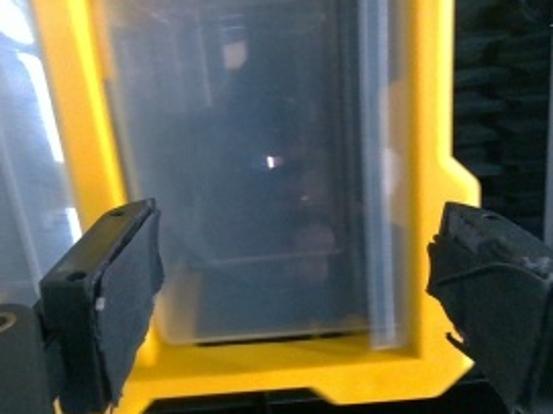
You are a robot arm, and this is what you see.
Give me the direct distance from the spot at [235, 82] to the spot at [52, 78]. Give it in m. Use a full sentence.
The spot at [235, 82] and the spot at [52, 78] sit about 0.049 meters from each other.

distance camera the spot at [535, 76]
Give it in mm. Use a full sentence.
The camera is separated from the spot at [535, 76] by 2075 millimeters.

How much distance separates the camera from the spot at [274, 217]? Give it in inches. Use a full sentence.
In camera coordinates, the spot at [274, 217] has a depth of 5.3 inches.

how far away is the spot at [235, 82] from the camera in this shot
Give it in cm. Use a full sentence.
The range from the camera to the spot at [235, 82] is 12.3 centimeters.

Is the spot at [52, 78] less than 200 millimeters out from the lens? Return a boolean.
True

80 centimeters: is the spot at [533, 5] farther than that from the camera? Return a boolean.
True

